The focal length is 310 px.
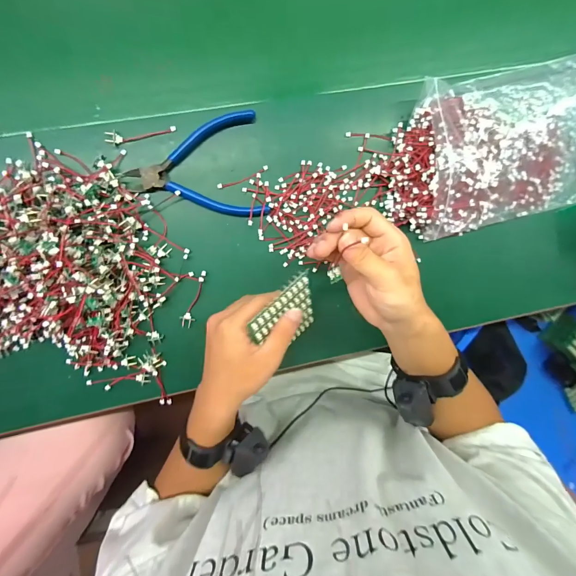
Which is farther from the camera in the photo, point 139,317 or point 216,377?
point 139,317

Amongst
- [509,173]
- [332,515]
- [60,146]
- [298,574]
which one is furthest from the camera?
[509,173]

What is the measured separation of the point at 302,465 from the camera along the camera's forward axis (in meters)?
0.317

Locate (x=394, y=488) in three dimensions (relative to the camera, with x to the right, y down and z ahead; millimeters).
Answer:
(93, 175, 270)

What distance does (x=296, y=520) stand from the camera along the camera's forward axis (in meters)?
0.251

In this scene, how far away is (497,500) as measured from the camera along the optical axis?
262mm

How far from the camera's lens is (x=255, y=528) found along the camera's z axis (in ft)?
0.829

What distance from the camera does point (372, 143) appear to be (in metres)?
0.358

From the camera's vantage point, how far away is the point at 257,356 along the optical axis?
0.290 metres

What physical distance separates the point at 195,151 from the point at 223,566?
368 mm

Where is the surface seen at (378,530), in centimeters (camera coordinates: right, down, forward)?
(6.7, 18.0, 22.8)

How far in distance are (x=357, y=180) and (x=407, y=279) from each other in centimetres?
14.6

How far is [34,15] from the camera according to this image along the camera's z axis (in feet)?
3.222

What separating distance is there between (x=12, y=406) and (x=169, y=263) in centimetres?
24.1

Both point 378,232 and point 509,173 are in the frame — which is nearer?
point 378,232

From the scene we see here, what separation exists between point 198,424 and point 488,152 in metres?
0.421

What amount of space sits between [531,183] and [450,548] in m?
0.392

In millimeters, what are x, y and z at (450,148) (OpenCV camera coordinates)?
(171, -148, 332)

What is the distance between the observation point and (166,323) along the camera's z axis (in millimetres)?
351

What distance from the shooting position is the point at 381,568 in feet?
0.677

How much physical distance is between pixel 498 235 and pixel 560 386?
78.2 centimetres

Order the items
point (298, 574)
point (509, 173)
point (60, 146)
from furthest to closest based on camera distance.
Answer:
point (509, 173), point (60, 146), point (298, 574)

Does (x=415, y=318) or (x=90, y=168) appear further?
(x=90, y=168)
